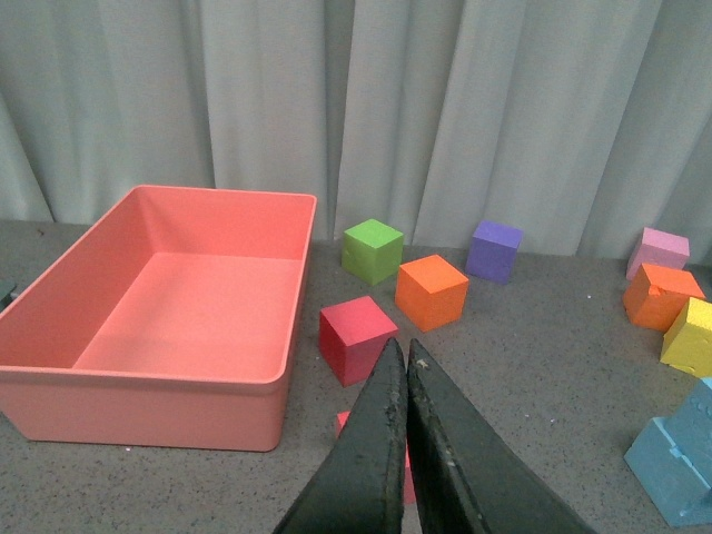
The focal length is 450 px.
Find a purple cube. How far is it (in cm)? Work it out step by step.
Location: (495, 241)
Edge pixels: (485, 279), (500, 225)
Span in pixels = sqrt((500 - 485)**2 + (279 - 225)**2) = 56 px
Actual span ~ 8.1 cm
Depth = focal length * actual span / span in pixels = 450 * 8.1 / 56 = 65.1 cm
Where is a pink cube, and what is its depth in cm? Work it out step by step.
Location: (354, 327)
Edge pixels: (326, 359), (382, 310)
Span in pixels = sqrt((382 - 326)**2 + (359 - 310)**2) = 74 px
Actual span ~ 8.0 cm
Depth = focal length * actual span / span in pixels = 450 * 8.0 / 74 = 48.6 cm
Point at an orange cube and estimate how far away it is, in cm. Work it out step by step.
Location: (659, 292)
Edge pixels: (656, 330), (670, 268)
Span in pixels = sqrt((670 - 656)**2 + (330 - 268)**2) = 64 px
Actual span ~ 8.4 cm
Depth = focal length * actual span / span in pixels = 450 * 8.4 / 64 = 59.1 cm
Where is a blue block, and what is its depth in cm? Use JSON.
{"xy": [675, 486], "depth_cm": 35.4}
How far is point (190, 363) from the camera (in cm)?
47.5
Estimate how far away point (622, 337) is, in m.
0.559
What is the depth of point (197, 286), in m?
0.589
